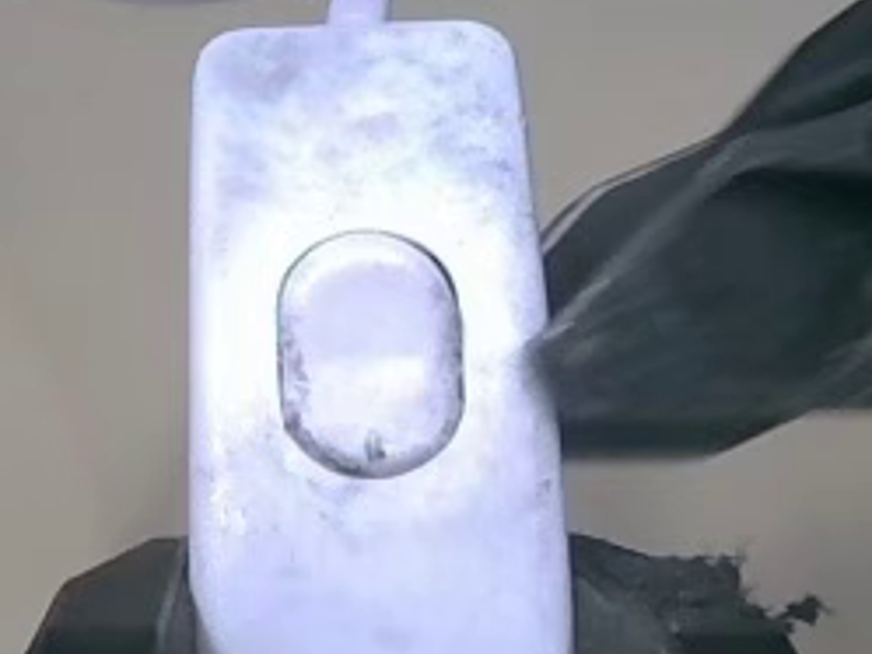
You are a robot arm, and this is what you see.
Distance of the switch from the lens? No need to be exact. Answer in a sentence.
The image puts the switch at a depth of 4 in.
